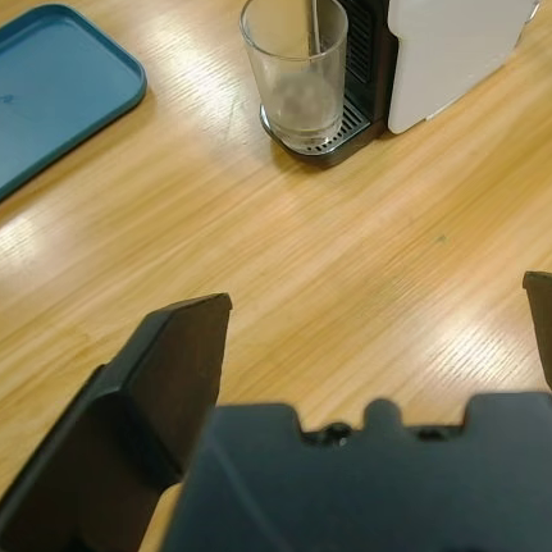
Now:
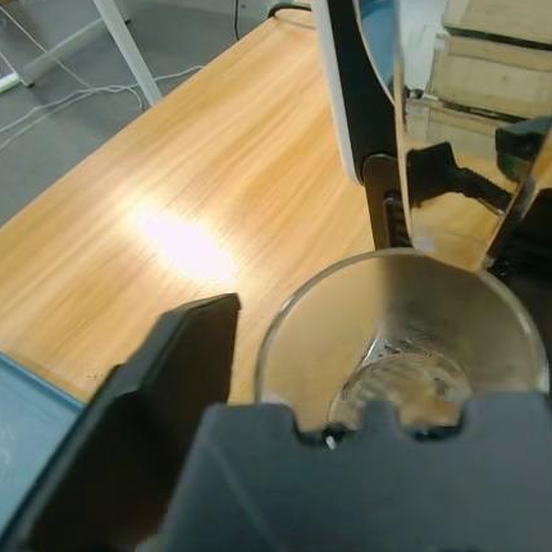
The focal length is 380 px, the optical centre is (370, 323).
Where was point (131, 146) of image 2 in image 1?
out of view
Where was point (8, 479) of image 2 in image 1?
[81, 85]
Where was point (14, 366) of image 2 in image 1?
[94, 29]
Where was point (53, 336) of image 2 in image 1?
[117, 23]
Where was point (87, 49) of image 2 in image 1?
out of view
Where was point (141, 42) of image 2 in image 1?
out of view
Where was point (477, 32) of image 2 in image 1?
out of view
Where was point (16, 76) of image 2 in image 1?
out of view
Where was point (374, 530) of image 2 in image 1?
on the gripper
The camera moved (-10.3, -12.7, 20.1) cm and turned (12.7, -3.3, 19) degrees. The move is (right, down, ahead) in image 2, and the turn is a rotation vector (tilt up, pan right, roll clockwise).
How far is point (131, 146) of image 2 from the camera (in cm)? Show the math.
Same point in image 1: out of view, so can't triangulate
Estimated depth: about 33.4 cm
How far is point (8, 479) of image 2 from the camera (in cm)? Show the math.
Same point in image 1: (81, 85)
Lens distortion: too large to triangulate
Estimated depth: about 19.6 cm
